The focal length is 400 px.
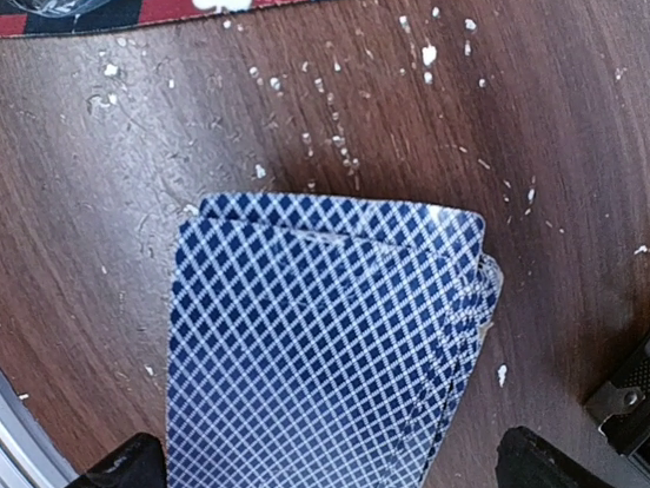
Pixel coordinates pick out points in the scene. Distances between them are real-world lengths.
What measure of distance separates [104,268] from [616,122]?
16.6cm

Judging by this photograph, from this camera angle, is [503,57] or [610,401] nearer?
[503,57]

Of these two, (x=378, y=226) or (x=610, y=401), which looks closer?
(x=378, y=226)

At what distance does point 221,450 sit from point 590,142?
13.8 centimetres

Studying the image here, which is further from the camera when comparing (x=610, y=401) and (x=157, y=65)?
(x=610, y=401)

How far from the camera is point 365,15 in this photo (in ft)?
0.300

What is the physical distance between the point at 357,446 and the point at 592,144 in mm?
112

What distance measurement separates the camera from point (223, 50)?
9.3 centimetres

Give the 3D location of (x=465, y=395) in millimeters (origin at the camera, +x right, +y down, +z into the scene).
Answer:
(48, 52, 124)

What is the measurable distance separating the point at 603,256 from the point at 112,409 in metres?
0.181

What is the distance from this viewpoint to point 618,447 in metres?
0.100

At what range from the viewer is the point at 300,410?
0.093m

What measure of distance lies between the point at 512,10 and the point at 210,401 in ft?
0.430

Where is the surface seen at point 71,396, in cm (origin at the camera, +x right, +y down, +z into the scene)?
(-9.6, 5.7, 12.2)

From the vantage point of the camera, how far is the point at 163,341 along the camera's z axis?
4.55 inches

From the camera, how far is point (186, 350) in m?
0.085

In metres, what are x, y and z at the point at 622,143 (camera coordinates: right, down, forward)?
(0.096, -0.033, 0.101)

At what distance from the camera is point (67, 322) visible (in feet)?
0.372

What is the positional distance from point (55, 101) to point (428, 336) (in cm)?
12.0

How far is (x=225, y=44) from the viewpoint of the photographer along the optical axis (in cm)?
9.3

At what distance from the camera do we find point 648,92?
3.80 inches
